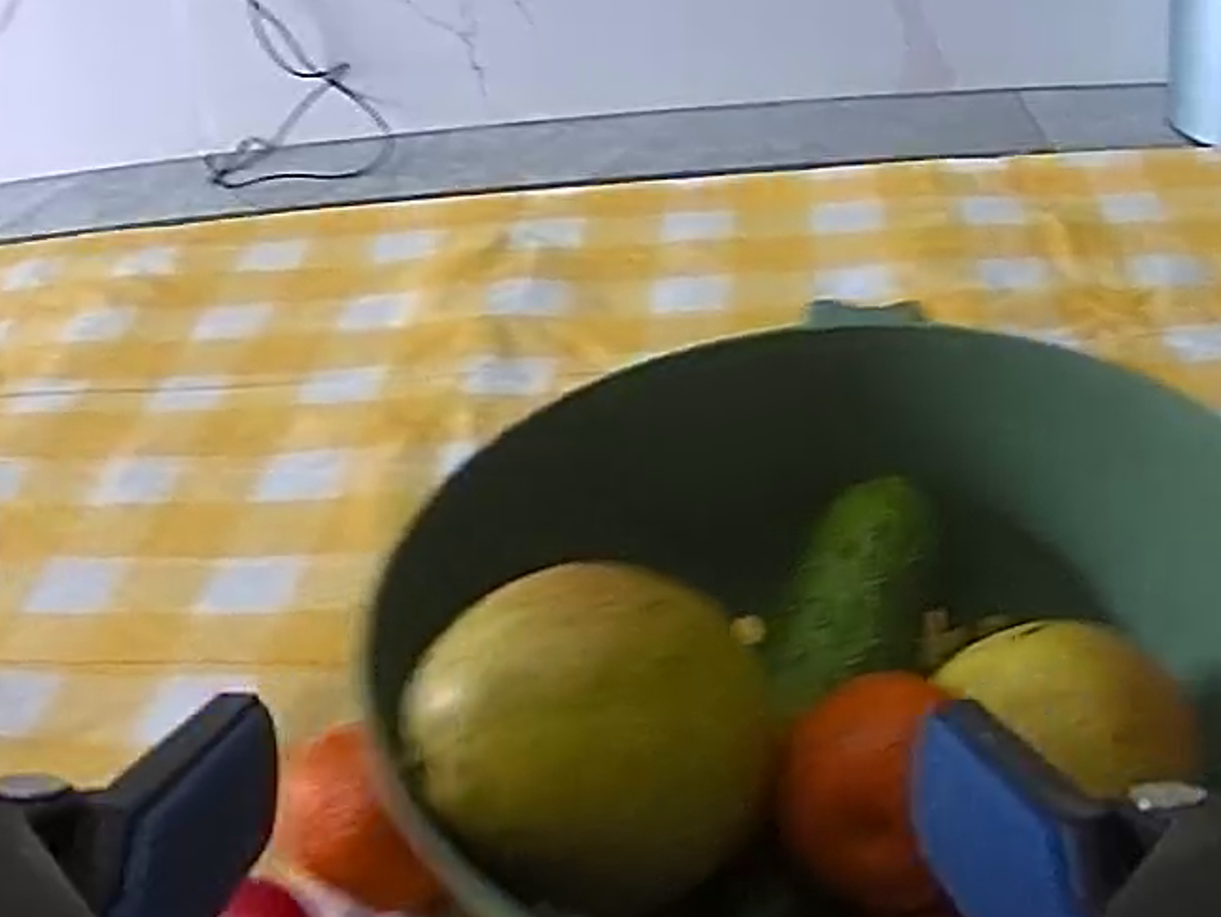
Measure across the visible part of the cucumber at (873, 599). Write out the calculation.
Actual span: about 3.5 cm
Endpoints: (780, 593), (933, 604)
Apparent span = sqrt((933 - 780)^2 + (604 - 593)^2) = 153 px
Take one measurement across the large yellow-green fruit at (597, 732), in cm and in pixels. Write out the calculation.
Actual span: about 6.2 cm
Endpoints: (466, 611), (729, 854)
Apparent span = sqrt((729 - 466)^2 + (854 - 611)^2) = 358 px
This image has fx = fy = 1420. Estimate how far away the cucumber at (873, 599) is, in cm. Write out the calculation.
Depth = focal length * actual span / apparent span = 1420 * 3.5 / 153 = 32.5 cm
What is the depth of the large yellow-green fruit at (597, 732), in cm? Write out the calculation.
Depth = focal length * actual span / apparent span = 1420 * 6.2 / 358 = 24.6 cm
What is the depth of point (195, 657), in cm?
38.7
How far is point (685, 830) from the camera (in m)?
0.229
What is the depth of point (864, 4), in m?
1.703
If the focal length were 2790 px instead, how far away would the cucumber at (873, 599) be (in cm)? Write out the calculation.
Depth = focal length * actual span / apparent span = 2790 * 3.5 / 153 = 63.8 cm
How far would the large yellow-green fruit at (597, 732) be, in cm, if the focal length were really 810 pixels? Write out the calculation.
Depth = focal length * actual span / apparent span = 810 * 6.2 / 358 = 14.0 cm
